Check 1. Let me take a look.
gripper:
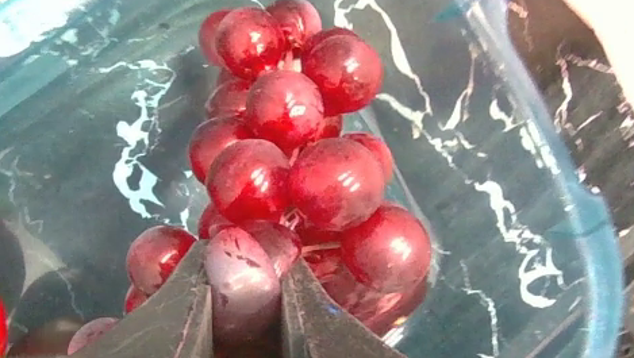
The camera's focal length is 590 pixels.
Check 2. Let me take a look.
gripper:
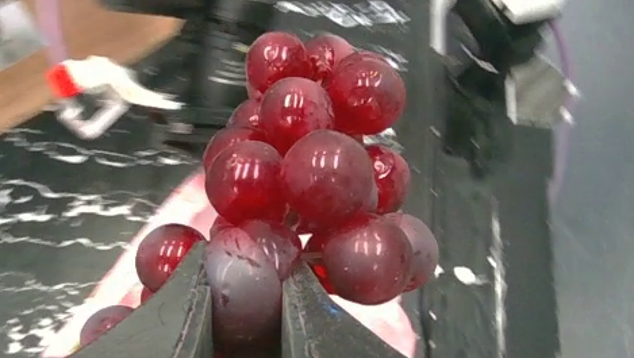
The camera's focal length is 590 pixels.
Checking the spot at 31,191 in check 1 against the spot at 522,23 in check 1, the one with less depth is the spot at 31,191 in check 1.
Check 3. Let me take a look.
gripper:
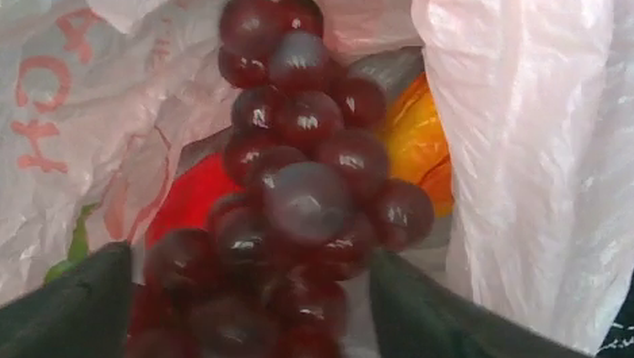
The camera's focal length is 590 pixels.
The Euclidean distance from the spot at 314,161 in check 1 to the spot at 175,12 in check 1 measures 128 mm.
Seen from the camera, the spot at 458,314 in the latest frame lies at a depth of 101 mm.
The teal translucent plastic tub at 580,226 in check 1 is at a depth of 224 mm.
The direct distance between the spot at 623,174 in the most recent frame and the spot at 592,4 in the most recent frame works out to 41 mm.
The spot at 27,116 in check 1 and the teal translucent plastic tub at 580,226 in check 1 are 214 mm apart.
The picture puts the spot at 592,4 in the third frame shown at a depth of 115 mm.
